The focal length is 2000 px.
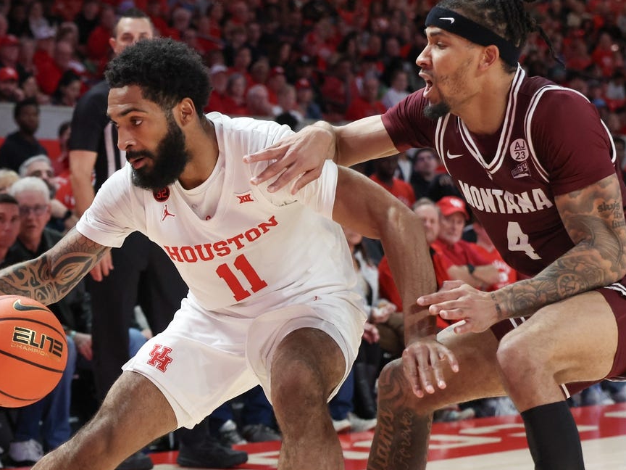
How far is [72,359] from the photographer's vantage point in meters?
12.3

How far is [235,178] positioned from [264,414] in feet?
21.6

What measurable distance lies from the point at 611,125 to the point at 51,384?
2134 cm

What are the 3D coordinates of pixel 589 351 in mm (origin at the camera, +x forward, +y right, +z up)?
(6235, 862, -363)

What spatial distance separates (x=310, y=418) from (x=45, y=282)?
1403 millimetres

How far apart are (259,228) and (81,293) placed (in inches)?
244

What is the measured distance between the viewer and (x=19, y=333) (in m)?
6.65

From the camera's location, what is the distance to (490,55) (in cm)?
676

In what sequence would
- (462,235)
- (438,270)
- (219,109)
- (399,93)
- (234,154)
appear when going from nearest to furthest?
(234,154) < (438,270) < (462,235) < (219,109) < (399,93)

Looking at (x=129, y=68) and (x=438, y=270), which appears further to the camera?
(x=438, y=270)

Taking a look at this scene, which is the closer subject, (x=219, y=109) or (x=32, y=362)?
(x=32, y=362)

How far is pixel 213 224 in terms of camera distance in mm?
6982

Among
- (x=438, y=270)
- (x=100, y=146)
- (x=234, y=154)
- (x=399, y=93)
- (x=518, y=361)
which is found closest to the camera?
(x=518, y=361)

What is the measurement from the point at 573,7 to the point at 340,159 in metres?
30.4

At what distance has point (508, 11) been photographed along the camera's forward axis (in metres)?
6.83

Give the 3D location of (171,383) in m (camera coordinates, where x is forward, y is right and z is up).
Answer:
(6.88, -0.49, -0.51)

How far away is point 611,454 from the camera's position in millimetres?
11837

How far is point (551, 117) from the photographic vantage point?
21.3ft

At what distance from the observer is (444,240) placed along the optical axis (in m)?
15.6

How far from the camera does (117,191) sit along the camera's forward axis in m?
7.30

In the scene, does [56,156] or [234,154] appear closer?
[234,154]

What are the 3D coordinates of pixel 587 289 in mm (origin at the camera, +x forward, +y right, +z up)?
(6281, 862, -170)

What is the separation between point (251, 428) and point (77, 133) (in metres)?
3.30
